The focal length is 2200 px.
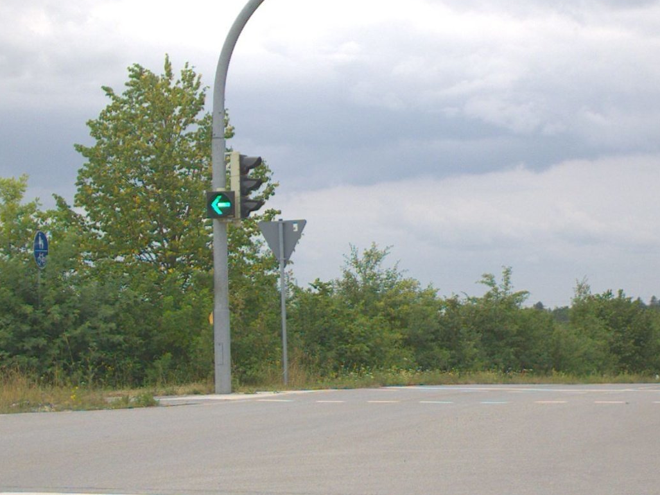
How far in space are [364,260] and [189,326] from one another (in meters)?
12.5

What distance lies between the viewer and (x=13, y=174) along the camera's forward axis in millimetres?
34741

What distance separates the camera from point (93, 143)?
3711 cm

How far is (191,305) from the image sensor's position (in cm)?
3449

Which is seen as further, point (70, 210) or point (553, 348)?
point (553, 348)

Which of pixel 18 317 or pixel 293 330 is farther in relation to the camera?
pixel 293 330

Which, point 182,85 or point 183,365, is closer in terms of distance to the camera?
point 183,365

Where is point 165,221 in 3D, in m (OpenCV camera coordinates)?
(-2.72, -0.43, 36.52)

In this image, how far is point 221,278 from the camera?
119 ft

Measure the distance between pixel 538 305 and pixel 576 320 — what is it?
368 inches

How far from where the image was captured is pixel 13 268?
35.8 metres

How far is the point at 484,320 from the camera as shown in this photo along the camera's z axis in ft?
168

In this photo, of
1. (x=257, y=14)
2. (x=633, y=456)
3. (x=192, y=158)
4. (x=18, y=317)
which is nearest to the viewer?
(x=633, y=456)

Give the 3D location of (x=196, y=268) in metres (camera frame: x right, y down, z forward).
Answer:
(-2.23, 0.35, 36.74)

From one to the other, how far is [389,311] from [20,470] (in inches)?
1088

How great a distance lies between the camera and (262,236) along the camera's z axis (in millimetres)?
37029

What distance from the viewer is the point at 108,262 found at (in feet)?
123

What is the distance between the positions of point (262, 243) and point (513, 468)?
20.4 meters

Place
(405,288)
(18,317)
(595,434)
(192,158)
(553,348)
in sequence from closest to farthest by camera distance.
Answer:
(595,434) → (18,317) → (192,158) → (405,288) → (553,348)

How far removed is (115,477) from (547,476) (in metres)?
3.21

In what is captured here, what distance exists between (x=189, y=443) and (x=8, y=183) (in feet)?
52.0

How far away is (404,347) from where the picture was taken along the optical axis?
40.5m

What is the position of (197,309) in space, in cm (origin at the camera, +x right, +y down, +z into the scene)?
(-207, 96, 3423)
